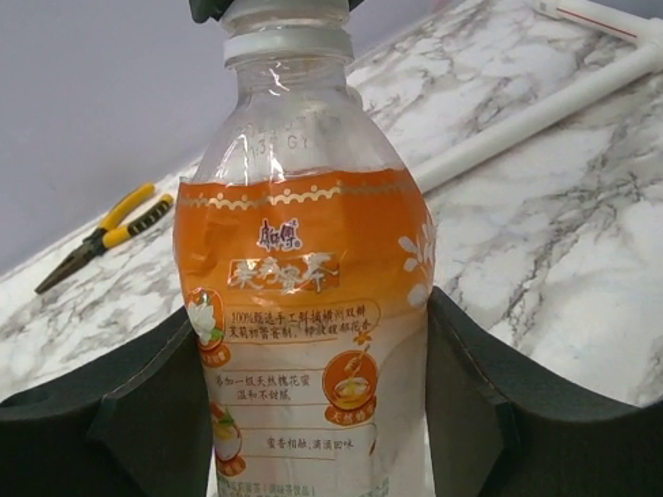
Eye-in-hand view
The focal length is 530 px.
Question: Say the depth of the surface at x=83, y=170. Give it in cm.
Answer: The depth is 59 centimeters.

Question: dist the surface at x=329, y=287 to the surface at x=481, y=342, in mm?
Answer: Straight line: 31 millimeters.

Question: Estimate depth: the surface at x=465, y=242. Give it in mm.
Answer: Roughly 442 millimeters from the viewpoint.

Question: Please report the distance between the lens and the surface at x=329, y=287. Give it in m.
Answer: Around 0.10 meters.

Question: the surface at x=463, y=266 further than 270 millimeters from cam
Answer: Yes

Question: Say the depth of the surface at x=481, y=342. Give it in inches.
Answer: About 4 inches.

